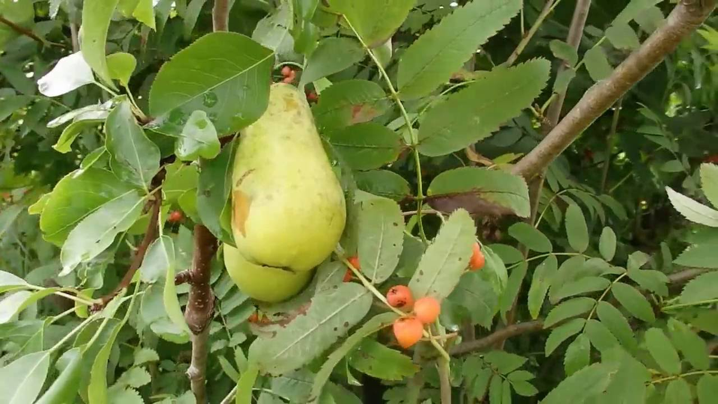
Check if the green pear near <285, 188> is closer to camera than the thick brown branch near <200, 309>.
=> yes
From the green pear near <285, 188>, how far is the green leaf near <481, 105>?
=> ~9.1 centimetres
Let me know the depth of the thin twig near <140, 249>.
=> ~42.2 centimetres
